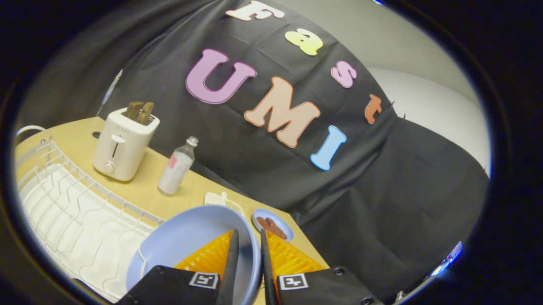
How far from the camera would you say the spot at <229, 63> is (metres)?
0.660
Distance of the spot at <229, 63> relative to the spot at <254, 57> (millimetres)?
135
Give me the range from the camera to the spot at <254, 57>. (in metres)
0.692
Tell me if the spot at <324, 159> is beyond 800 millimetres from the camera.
yes
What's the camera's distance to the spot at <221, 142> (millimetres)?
750
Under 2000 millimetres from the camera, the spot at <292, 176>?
yes
